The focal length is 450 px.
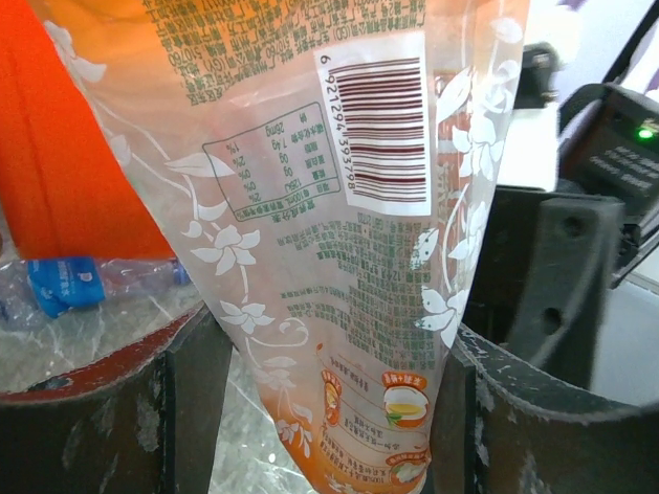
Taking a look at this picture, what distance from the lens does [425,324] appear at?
0.316 ft

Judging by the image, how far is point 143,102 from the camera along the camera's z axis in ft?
0.265

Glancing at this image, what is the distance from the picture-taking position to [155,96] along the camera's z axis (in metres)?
0.080

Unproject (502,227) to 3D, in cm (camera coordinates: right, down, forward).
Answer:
(6.9, -0.8, 17.7)

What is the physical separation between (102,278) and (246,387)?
0.616ft

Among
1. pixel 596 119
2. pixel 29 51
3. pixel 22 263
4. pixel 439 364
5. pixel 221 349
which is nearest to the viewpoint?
pixel 439 364

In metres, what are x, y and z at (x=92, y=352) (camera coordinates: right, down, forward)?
(-0.238, 0.106, 0.461)

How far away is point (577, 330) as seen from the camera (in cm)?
16.0

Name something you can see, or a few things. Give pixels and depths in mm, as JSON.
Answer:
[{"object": "orange wrap", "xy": [322, 206], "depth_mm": 92}]

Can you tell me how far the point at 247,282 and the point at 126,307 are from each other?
45.6 cm

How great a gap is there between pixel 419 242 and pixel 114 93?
0.061 metres

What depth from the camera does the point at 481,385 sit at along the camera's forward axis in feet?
0.264

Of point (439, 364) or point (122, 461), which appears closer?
point (122, 461)

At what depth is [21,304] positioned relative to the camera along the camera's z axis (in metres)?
0.442

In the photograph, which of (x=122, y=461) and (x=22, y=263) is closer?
(x=122, y=461)

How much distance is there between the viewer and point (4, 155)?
1.352 feet

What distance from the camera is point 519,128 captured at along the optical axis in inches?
6.96

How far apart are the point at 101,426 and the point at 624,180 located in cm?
22.9
